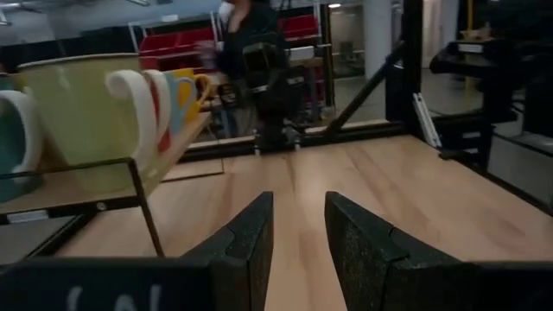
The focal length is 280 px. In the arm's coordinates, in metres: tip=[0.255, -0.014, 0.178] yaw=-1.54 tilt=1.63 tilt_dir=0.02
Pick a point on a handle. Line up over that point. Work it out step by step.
Handle: at (125, 83)
Spot straight below the gripper: below the image
Error right in the image ≈ -0.132 m
Error up in the image ≈ 0.141 m
Image right, in the arm's axes = (cos(yaw), sin(yaw)) = (cos(-1.54), sin(-1.54)) = (0.031, -1.000)
Image up, in the arm's axes = (-sin(yaw), cos(yaw)) = (1.000, 0.031)
Move = error right × image right + error up × image up = -0.132 × (0.031, -1.000) + 0.141 × (1.000, 0.031) = (0.137, 0.136) m
Goal = tip + move = (0.255, -0.014) + (0.137, 0.136) = (0.392, 0.122) m
Length of the move = √(0.137² + 0.136²) = 0.193 m
Lined up before the move (within 0.02 m)? 0.193 ≥ 0.02, so no
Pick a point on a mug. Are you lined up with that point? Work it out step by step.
Mug: at (89, 89)
Spot straight below the gripper: below the image
Error right in the image ≈ -0.163 m
Error up in the image ≈ 0.139 m
Image right, in the arm's axes = (cos(yaw), sin(yaw)) = (cos(-1.54), sin(-1.54)) = (0.031, -1.000)
Image up, in the arm's axes = (-sin(yaw), cos(yaw)) = (1.000, 0.031)
Move = error right × image right + error up × image up = -0.163 × (0.031, -1.000) + 0.139 × (1.000, 0.031) = (0.134, 0.167) m
Goal = tip + move = (0.255, -0.014) + (0.134, 0.167) = (0.389, 0.153) m
Length of the move = √(0.134² + 0.167²) = 0.214 m
Lined up (within 0.02 m)? 0.214 ≥ 0.02, so no
